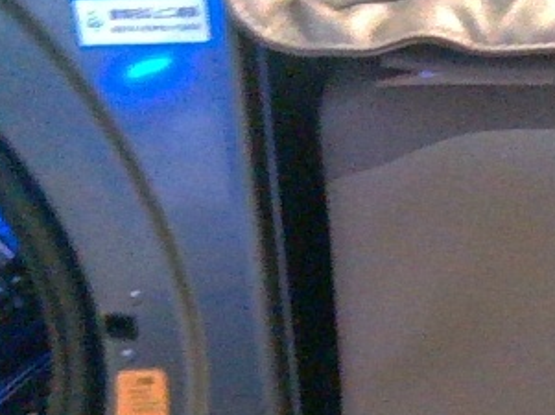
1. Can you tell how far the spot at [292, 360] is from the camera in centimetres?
40.2 centimetres
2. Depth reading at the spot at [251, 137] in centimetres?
35.6 centimetres
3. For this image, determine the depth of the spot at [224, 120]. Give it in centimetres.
35.4 centimetres
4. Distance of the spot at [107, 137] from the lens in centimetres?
37.6 centimetres
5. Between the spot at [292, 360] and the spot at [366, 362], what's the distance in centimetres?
4.1 centimetres
